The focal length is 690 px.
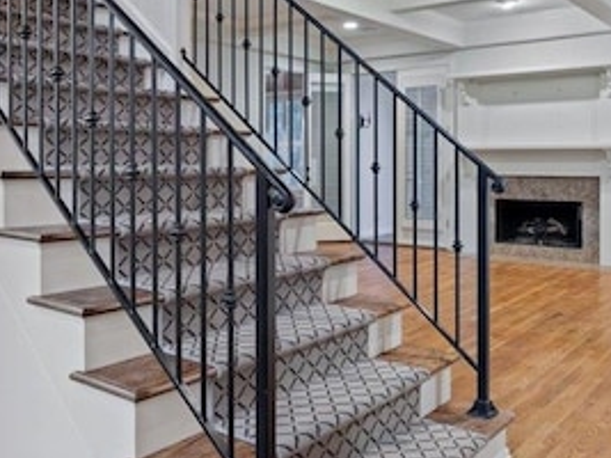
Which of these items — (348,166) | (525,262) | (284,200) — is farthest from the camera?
(348,166)

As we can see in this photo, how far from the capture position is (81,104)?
9.65 ft

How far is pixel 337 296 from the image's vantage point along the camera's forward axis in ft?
9.88

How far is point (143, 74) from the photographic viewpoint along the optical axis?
334 centimetres

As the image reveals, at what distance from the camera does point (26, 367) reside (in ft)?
7.16

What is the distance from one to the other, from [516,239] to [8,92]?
6858 mm

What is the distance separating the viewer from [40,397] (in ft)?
7.05

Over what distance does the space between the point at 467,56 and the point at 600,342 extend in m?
4.52

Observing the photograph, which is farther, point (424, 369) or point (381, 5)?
point (381, 5)

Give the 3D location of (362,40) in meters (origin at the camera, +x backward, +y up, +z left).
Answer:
(-8.69, 2.45, -0.73)

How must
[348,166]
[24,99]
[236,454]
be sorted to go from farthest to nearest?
[348,166] → [24,99] → [236,454]

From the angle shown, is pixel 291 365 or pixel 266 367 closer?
pixel 266 367

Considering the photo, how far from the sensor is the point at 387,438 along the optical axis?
2.49 metres

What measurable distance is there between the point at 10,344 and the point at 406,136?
8037 millimetres

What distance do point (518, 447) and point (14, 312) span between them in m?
2.00

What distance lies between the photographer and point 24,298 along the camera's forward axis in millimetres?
2177

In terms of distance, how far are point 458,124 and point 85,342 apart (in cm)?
707

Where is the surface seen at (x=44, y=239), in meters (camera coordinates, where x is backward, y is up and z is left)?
(-2.11, -0.03, 0.81)

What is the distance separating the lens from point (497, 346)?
4.36 metres

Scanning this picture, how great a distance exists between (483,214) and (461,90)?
20.0 feet

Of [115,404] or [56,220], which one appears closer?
[115,404]

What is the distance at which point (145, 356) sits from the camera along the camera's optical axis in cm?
215

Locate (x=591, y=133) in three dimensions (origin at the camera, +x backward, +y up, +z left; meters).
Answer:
(-7.54, 1.05, -3.08)
